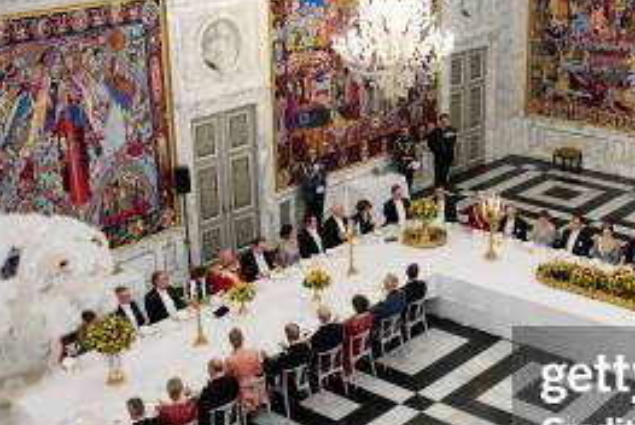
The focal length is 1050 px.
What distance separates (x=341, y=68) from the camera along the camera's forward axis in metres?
16.0

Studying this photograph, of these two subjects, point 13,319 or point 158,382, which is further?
point 158,382

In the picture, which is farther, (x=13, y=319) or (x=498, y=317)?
(x=498, y=317)

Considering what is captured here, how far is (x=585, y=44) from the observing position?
18.2 meters

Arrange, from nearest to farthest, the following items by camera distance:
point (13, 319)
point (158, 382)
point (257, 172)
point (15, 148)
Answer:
point (13, 319)
point (158, 382)
point (15, 148)
point (257, 172)

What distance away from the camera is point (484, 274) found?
12.5 m

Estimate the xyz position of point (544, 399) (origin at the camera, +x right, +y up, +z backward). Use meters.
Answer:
(2.47, -2.04, -11.22)

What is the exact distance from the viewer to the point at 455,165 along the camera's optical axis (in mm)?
18813

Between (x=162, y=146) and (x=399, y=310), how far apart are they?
13.3 ft

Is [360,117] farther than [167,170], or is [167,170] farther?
[360,117]

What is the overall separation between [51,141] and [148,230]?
1869 millimetres

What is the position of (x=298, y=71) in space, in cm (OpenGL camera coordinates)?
(-27, 206, -1536)

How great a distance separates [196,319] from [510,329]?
3792 mm

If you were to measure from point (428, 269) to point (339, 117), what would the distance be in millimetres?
4312

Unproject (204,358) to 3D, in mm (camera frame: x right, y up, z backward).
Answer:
(-1118, -1450, -10432)

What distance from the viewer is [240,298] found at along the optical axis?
435 inches

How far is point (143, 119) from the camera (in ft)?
44.1

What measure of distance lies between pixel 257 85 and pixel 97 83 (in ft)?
8.61

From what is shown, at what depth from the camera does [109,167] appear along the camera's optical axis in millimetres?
13190

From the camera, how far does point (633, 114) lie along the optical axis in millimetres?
17979

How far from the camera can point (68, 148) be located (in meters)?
12.7

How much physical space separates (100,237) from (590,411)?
9.11 metres

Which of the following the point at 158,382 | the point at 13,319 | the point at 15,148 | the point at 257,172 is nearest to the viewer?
the point at 13,319
